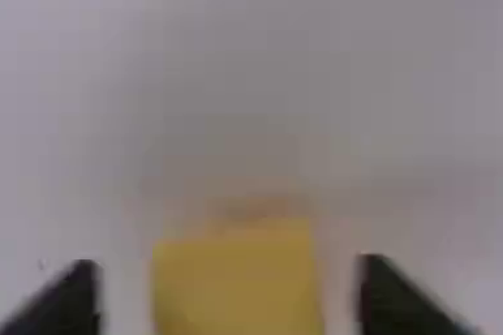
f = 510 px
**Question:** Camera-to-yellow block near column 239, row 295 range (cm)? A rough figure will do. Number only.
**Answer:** 9

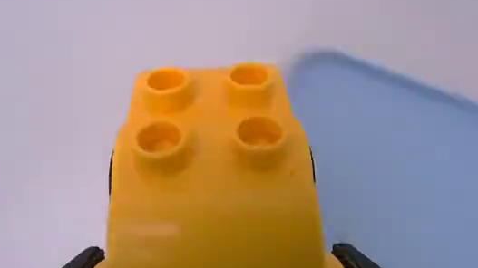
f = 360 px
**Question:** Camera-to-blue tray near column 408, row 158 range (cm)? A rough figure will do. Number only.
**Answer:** 26

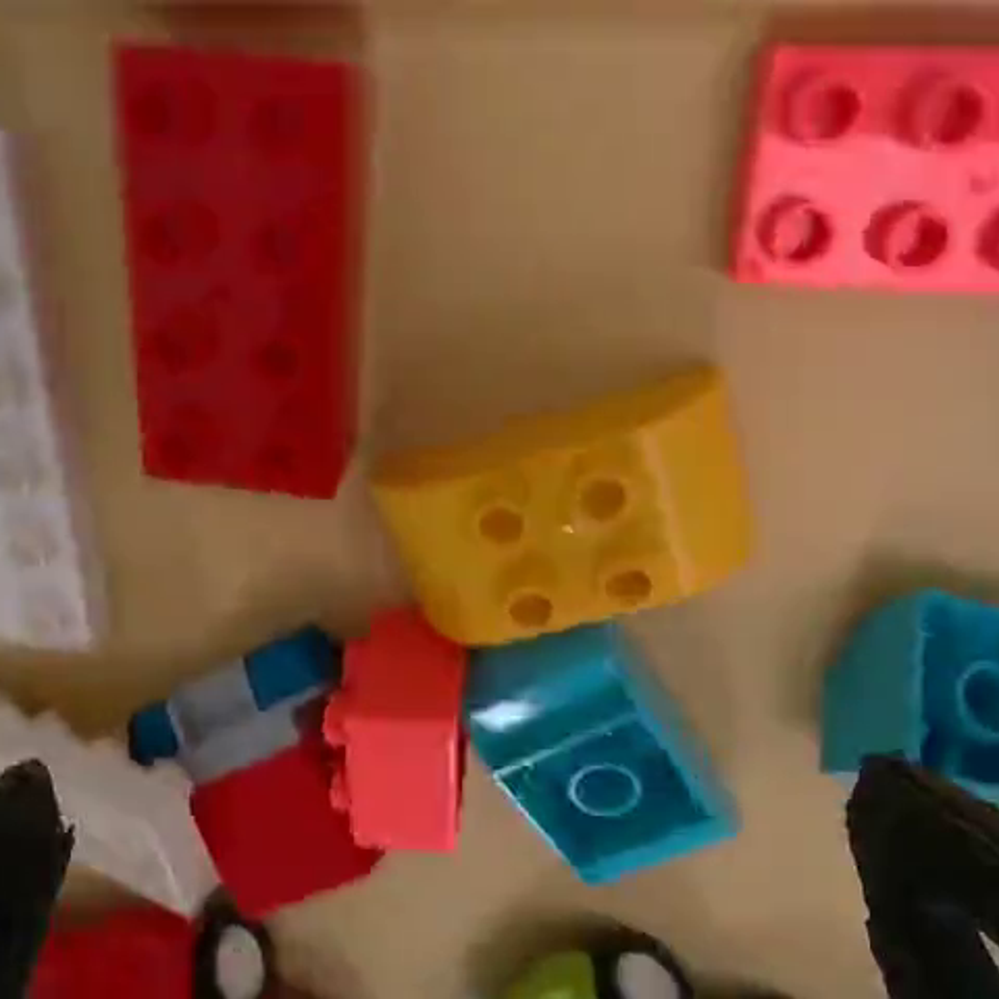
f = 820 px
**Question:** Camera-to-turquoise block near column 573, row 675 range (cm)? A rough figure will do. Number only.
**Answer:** 15

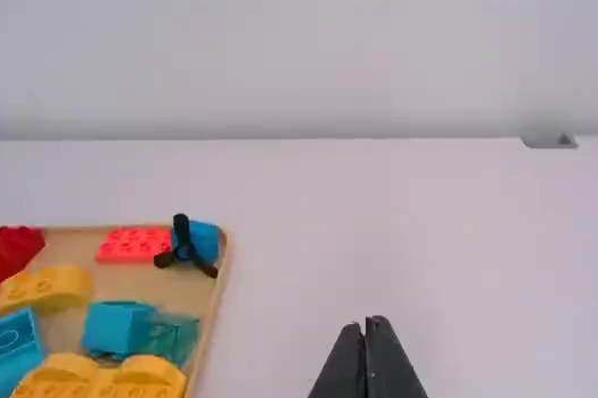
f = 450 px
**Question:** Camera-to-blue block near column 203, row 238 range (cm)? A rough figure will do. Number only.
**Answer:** 36

